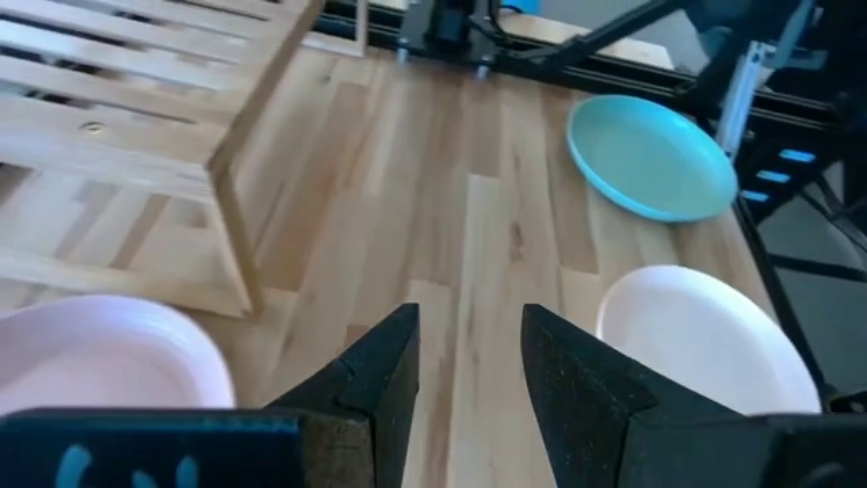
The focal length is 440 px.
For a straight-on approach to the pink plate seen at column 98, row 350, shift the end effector 0.248 meters left and 0.116 meters down.
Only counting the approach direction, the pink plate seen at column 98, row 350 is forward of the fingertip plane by 0.164 meters.
